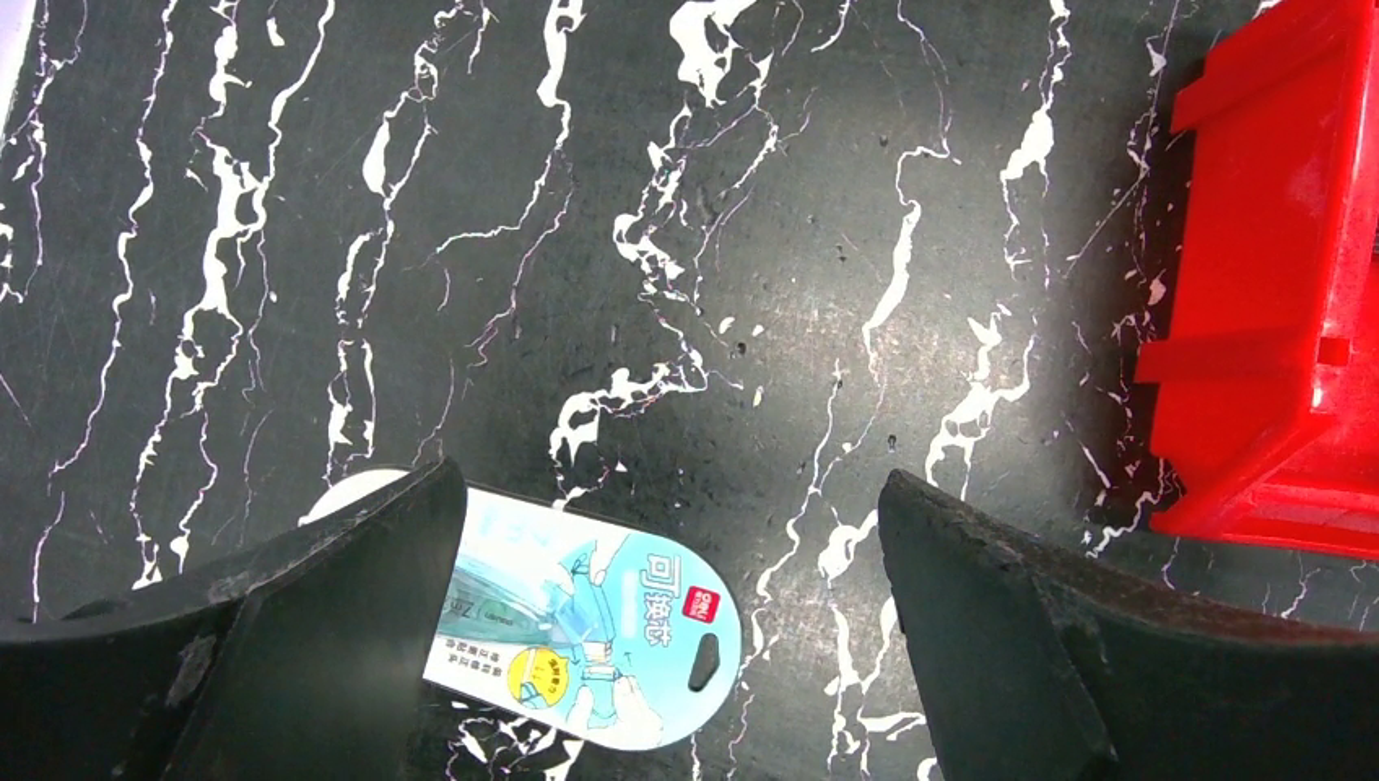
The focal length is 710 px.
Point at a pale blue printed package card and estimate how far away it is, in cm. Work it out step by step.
Location: (586, 602)
Opposite edges: (565, 729), (617, 525)
Size in pixels = √((617 − 565)² + (729 − 525)²) = 211 px
Physical size ≈ 7.7 cm
Depth = focal length × physical size ÷ size in pixels = 710 × 7.7 ÷ 211 = 25.9 cm
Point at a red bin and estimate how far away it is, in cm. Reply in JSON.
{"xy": [1261, 366], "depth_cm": 18.8}
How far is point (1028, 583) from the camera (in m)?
0.09
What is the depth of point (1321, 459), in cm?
24.4
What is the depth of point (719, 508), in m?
0.26
